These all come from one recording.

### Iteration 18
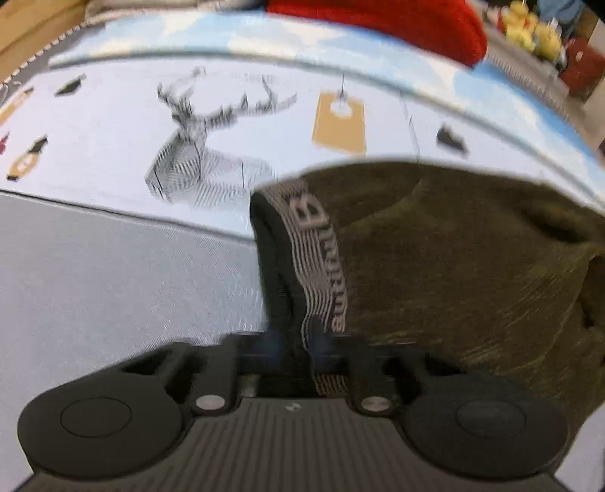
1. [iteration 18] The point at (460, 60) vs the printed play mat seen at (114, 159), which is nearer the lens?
Measured from the camera, the closer of the point at (460, 60) and the printed play mat seen at (114, 159) is the printed play mat seen at (114, 159).
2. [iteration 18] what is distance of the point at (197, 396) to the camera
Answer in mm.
The point at (197, 396) is at a depth of 62 mm.

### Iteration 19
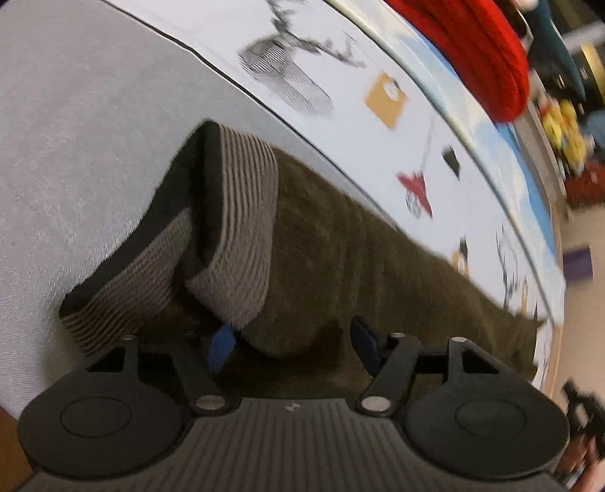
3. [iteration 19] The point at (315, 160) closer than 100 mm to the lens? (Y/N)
N
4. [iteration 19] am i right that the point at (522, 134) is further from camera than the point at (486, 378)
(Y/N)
Y
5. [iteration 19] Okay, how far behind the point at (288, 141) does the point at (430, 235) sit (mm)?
The front-to-back separation from the point at (288, 141) back to the point at (430, 235) is 95 mm.
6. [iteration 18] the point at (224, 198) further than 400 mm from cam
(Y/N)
N
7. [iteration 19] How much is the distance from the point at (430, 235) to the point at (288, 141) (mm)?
From the point at (430, 235) to the point at (288, 141) it is 223 mm.
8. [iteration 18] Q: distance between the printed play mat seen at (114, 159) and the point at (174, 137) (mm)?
The straight-line distance between the printed play mat seen at (114, 159) and the point at (174, 137) is 68 mm.
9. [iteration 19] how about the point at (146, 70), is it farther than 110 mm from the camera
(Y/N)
Y
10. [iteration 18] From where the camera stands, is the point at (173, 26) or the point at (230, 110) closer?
Out of the point at (173, 26) and the point at (230, 110), closest to the camera is the point at (230, 110).
